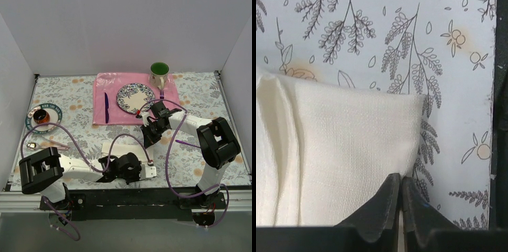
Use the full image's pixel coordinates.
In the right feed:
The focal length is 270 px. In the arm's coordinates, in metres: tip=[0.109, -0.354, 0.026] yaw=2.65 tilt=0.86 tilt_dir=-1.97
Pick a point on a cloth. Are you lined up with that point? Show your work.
Cloth: pixel (293, 155)
Spot straight below the gripper: (402, 180)
Offset right in the image ≈ -0.064 m
Offset up in the image ≈ 0.014 m
Image right, in the arm's axes = (cos(yaw), sin(yaw)) = (cos(2.65), sin(2.65)) = (-0.882, 0.472)
Image up, in the arm's axes = (-sin(yaw), cos(yaw)) = (-0.472, -0.882)
Move = offset right · image right + offset up · image up = -0.064 · (-0.882, 0.472) + 0.014 · (-0.472, -0.882) = (0.050, -0.043) m
Goal = tip + move = (0.109, -0.354) + (0.050, -0.043) = (0.159, -0.397) m
Length of the move = √(0.050² + (-0.043)²) = 0.066 m
Lined up (within 0.02 m)? 0.066 ≥ 0.02, so no
